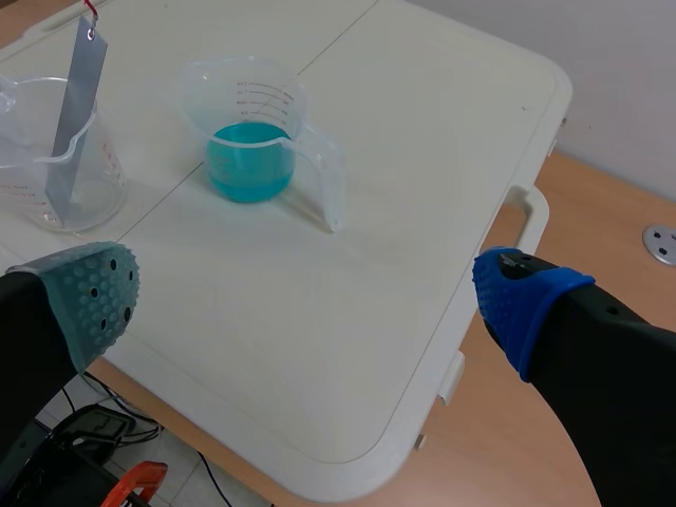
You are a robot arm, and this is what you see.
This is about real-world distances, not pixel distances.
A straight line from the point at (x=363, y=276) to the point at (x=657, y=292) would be 49 centimeters long.
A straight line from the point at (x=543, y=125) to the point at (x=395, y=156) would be 18 centimeters long.
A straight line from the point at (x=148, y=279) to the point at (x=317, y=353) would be 14 centimeters long.
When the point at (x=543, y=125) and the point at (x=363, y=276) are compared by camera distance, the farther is the point at (x=543, y=125).
